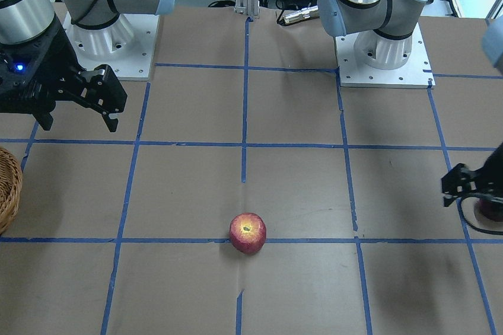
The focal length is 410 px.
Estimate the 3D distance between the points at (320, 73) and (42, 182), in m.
0.715
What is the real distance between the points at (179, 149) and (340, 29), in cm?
45.9
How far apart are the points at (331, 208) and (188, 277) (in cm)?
33.0
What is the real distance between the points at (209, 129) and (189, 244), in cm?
29.2
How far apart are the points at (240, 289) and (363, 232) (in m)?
0.282
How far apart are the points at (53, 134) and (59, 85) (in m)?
0.532
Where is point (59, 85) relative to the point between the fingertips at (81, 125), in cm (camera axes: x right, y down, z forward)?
1.4, -3.6, -8.6
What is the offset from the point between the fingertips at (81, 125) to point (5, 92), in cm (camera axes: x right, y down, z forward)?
1.1, -0.8, -17.9
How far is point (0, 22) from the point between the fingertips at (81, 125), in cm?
20.0
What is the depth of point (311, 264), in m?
0.832
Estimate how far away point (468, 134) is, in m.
1.016
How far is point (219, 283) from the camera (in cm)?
80.8
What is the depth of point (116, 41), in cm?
104.3
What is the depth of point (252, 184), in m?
0.920
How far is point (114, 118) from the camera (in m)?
0.553
